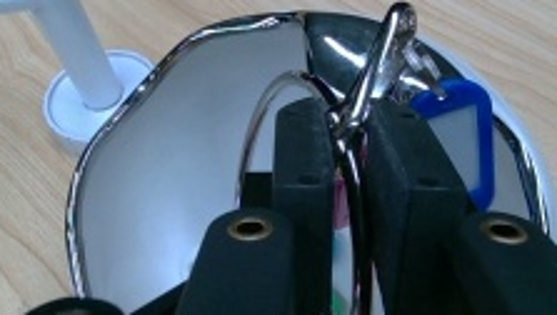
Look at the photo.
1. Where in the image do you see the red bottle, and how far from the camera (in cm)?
I can't find the red bottle in this picture.
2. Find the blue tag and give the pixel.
458,133
